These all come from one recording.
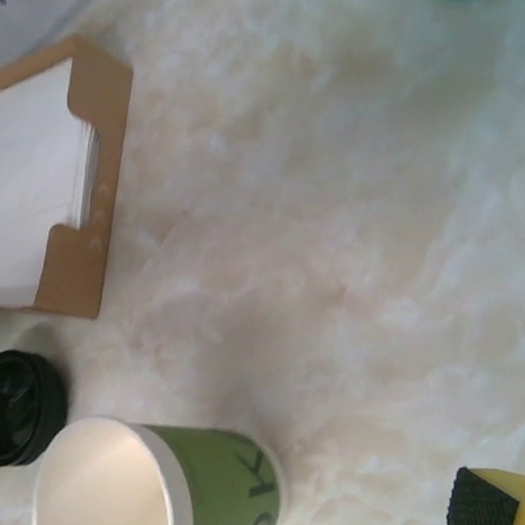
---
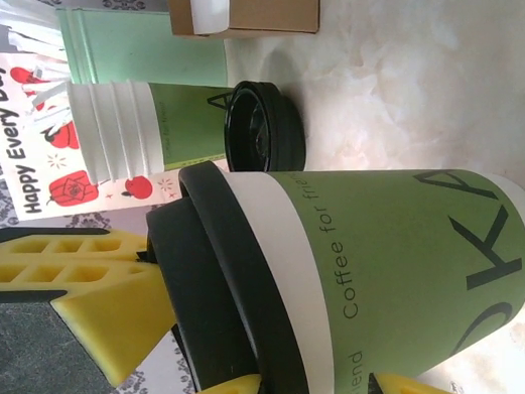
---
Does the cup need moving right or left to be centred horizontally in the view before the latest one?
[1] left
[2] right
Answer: [2] right
